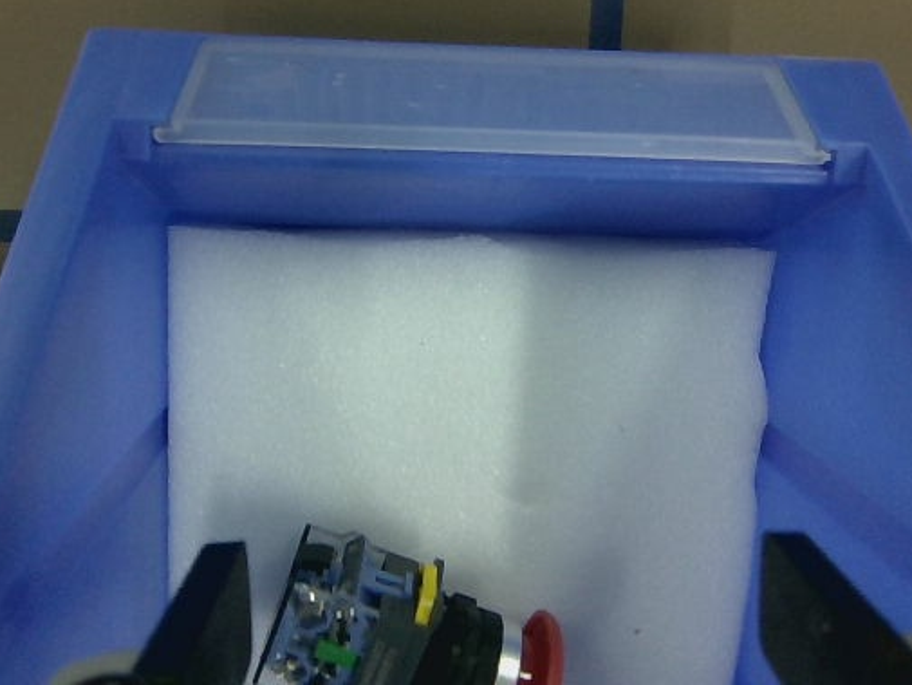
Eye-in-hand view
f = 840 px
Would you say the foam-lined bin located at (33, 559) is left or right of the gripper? Left.
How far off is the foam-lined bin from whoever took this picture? About 0.154 meters from the camera.
